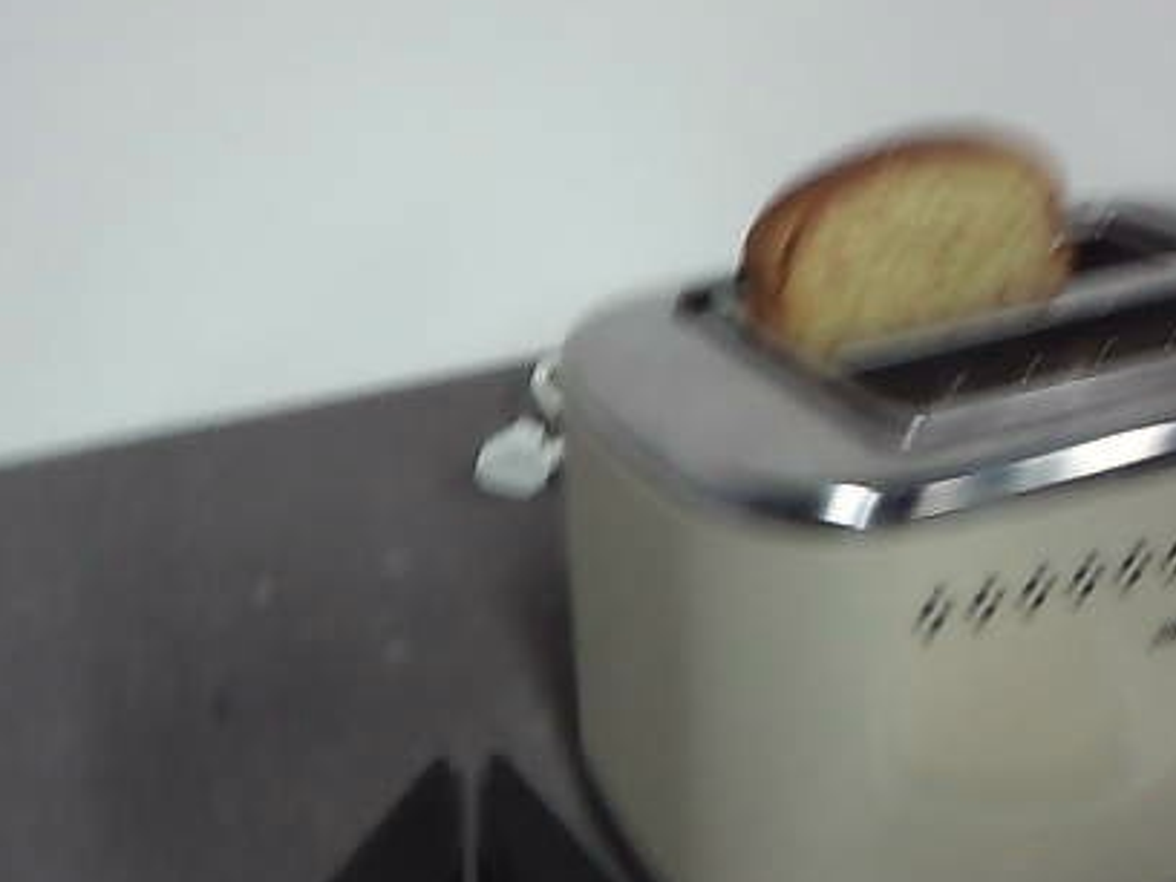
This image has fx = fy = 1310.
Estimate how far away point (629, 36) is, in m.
0.761
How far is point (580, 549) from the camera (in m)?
0.410
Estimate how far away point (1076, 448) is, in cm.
30.6
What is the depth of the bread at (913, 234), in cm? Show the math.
Actual size ~ 10.0 cm
Edge pixels: (744, 279), (1059, 196)
Size in the image = sqrt((1059 - 744)**2 + (279 - 196)**2) = 326 px
Distance from the camera = focal length * actual size / size in the image = 1310 * 10.0 / 326 = 40.2 cm
